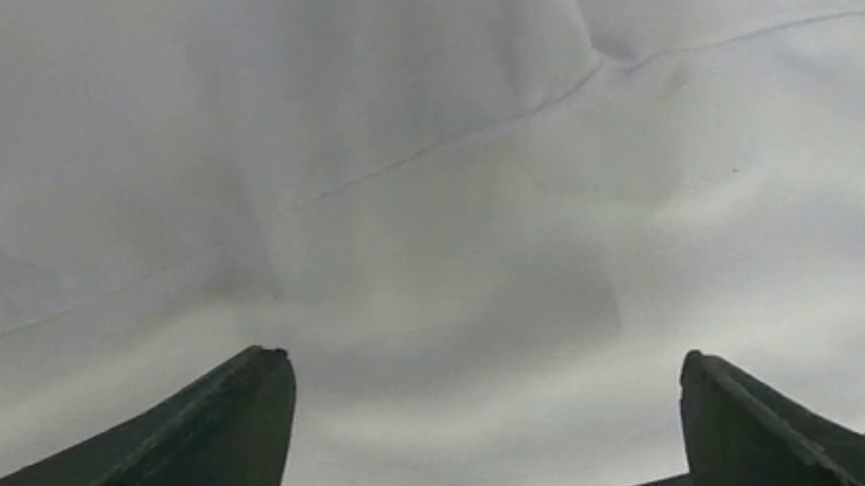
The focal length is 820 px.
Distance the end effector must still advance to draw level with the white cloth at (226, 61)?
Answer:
0.035 metres
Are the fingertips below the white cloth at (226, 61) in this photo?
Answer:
yes
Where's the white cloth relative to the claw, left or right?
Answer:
left
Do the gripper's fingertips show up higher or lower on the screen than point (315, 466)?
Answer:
higher
